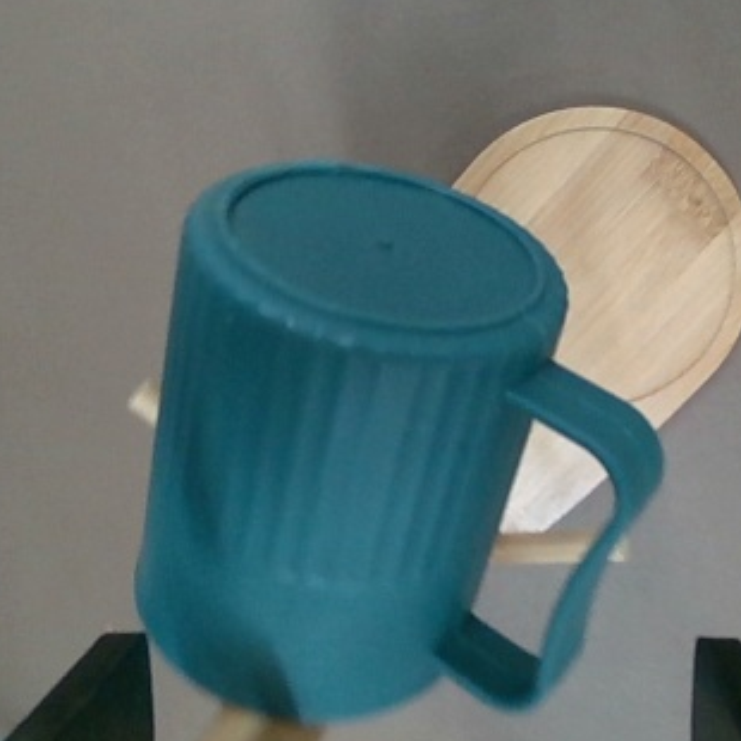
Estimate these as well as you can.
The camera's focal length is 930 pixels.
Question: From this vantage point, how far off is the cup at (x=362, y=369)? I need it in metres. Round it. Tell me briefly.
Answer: 0.16 m from the camera.

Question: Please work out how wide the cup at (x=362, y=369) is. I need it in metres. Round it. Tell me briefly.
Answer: About 0.10 m, judging by the image.

